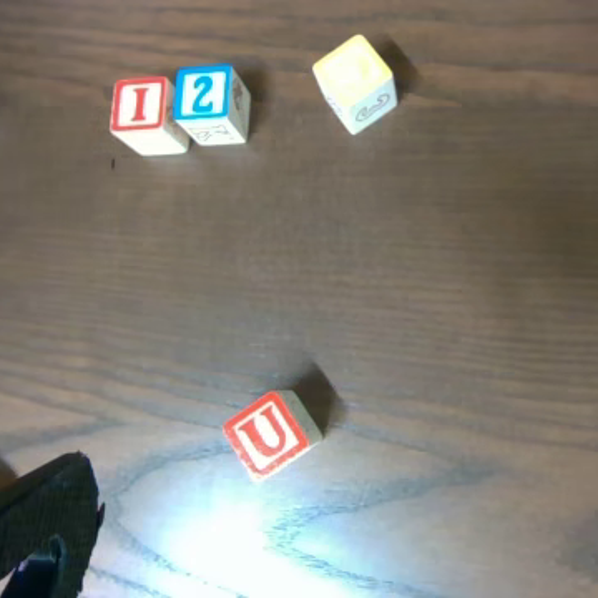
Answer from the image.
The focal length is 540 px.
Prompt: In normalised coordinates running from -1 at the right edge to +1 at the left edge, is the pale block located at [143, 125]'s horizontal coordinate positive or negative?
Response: Positive.

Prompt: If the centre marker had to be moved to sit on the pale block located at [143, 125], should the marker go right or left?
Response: Left.

